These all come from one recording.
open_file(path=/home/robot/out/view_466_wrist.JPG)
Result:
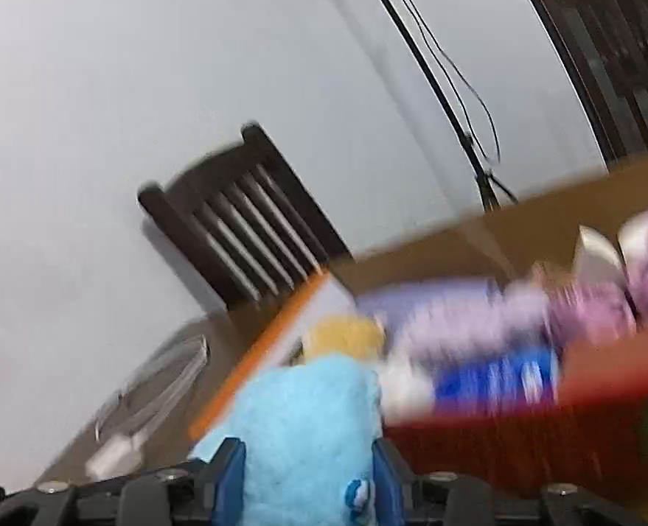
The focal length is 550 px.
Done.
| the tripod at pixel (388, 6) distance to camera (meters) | 1.54 |
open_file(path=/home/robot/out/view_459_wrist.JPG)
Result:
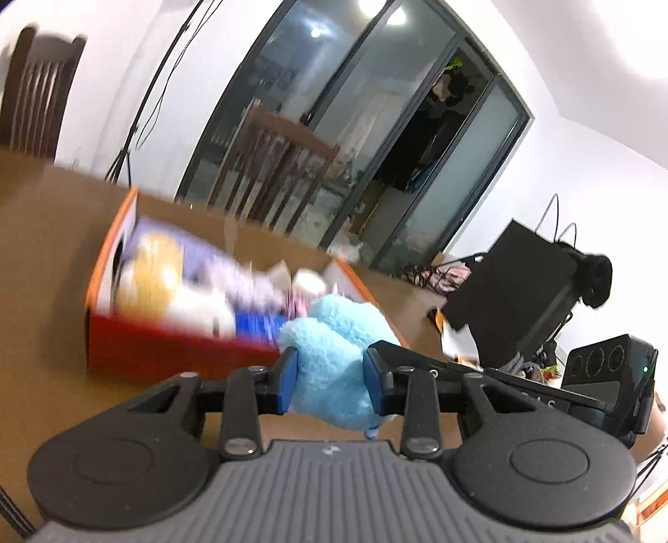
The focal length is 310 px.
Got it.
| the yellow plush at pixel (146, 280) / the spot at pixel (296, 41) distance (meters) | 1.92 |
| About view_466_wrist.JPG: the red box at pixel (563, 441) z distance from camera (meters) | 0.20 |
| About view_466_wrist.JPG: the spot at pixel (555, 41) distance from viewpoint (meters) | 1.60 |
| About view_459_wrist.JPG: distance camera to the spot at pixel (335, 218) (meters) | 2.33 |
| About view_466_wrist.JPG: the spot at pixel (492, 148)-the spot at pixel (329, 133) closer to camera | spot at pixel (329, 133) |
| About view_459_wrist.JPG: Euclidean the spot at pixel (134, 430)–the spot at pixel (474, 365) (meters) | 0.64 |
